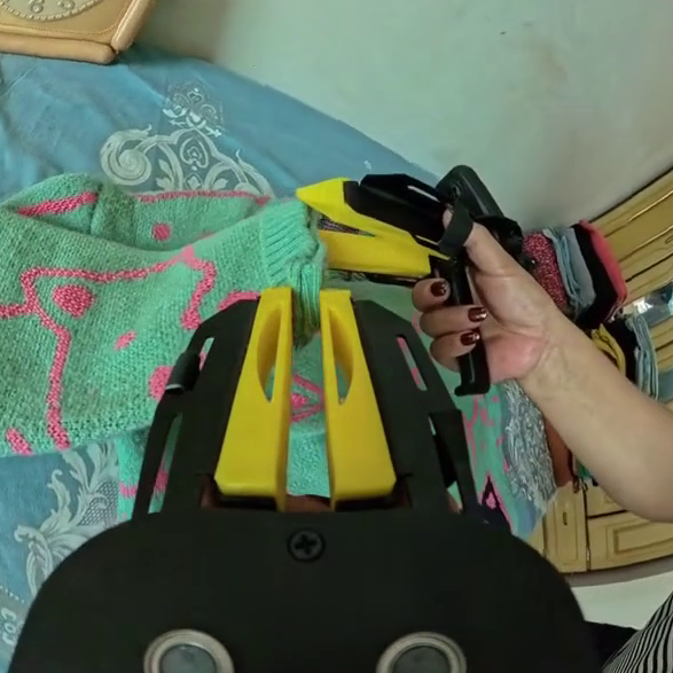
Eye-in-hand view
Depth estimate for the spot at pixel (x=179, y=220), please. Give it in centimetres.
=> Around 30.8 centimetres.
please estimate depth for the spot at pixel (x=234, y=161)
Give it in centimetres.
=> I'd estimate 42.2 centimetres.
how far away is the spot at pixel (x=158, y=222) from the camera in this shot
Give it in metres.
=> About 0.290 metres from the camera.
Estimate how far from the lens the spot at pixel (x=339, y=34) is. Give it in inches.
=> Roughly 18.9 inches.
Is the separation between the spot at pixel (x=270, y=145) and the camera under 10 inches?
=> No.
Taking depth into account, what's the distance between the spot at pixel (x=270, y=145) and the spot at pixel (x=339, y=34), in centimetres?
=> My estimate is 31.7 centimetres.
